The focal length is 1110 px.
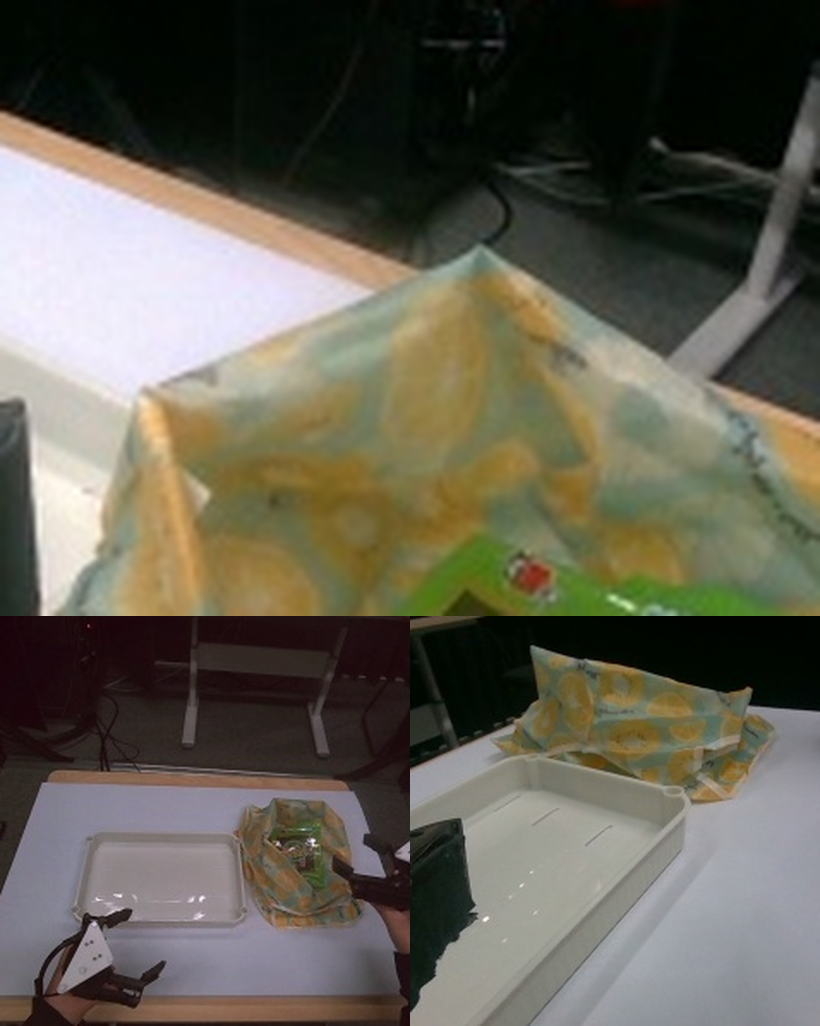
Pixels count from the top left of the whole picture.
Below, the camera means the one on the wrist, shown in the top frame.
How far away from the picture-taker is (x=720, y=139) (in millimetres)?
2100

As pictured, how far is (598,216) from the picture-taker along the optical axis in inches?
80.94

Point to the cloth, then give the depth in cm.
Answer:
[373,424], 28.7 cm

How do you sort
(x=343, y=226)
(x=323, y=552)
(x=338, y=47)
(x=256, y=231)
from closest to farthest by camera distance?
(x=323, y=552) → (x=256, y=231) → (x=338, y=47) → (x=343, y=226)

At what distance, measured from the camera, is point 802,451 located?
0.982ft

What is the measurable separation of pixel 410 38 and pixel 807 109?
57.4 centimetres

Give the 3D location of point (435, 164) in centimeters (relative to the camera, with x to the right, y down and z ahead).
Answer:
(4.0, -24.4, 197.1)

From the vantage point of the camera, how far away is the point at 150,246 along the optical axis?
55.2cm

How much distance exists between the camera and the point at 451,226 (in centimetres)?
199.8

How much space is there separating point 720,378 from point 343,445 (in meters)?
1.441

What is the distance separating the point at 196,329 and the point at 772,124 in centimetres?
174.2

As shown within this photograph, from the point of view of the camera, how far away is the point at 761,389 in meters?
1.641

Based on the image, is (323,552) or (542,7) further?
(542,7)

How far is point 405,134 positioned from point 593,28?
48.4 centimetres

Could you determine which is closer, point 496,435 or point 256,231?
point 496,435

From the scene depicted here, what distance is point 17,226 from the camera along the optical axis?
56.1cm

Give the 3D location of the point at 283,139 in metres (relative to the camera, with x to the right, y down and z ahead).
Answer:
(-0.204, -0.262, 1.774)

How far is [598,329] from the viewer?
0.302 metres
